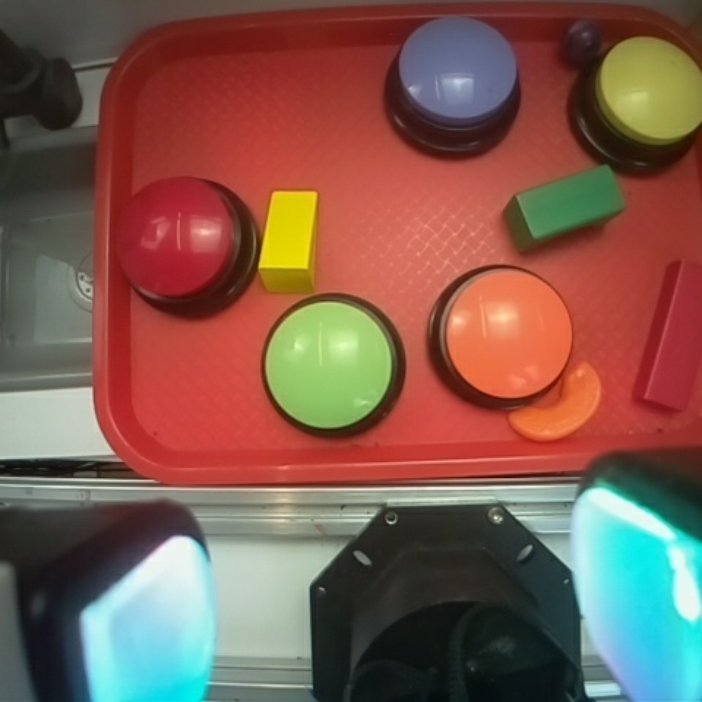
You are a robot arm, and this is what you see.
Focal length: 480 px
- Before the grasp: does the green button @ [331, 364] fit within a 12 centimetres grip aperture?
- yes
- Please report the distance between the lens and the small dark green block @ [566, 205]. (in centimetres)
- 27.5 centimetres
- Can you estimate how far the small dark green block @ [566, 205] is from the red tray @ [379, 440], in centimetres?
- 17.7 centimetres
